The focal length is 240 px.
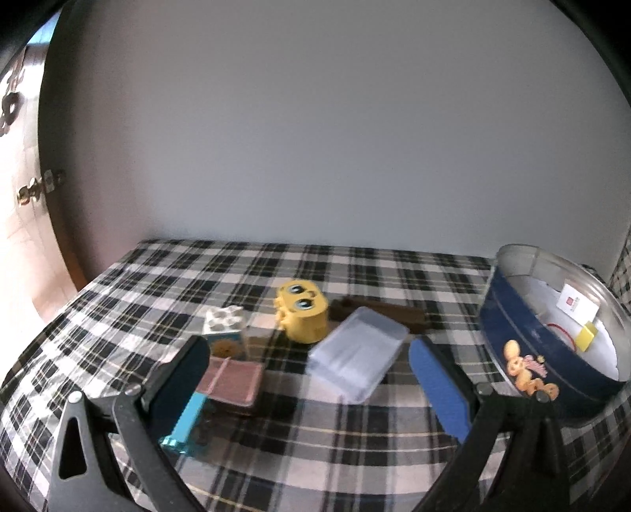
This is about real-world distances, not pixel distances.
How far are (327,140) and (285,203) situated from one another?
0.119 m

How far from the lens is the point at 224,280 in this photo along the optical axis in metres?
0.305

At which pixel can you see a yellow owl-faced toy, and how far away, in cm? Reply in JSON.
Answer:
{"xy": [303, 315], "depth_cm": 19.7}

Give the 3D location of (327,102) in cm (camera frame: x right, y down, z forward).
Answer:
(2.7, -23.6, 28.1)

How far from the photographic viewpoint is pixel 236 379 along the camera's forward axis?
0.159 metres

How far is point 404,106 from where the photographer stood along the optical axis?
0.263 metres

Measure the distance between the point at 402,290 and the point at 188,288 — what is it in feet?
0.898

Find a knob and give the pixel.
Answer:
[30, 193]

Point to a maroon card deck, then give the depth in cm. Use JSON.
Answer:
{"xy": [233, 380], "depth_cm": 15.7}

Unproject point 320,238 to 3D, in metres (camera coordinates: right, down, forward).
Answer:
(0.020, -0.050, 0.388)

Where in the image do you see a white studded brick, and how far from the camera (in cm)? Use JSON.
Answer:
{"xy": [223, 319], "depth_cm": 18.6}

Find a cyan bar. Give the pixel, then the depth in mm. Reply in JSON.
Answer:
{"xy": [185, 427], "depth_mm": 109}

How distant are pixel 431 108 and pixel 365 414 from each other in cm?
37.7

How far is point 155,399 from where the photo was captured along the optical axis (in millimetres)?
59

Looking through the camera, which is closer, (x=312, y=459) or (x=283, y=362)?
(x=312, y=459)

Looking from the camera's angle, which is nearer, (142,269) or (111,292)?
(111,292)

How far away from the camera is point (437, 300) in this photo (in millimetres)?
260

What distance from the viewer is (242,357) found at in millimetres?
188

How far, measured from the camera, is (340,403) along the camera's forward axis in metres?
0.158

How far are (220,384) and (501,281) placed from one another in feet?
0.856

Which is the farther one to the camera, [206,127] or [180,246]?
[180,246]

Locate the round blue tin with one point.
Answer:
(525, 347)

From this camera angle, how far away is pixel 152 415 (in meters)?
0.054
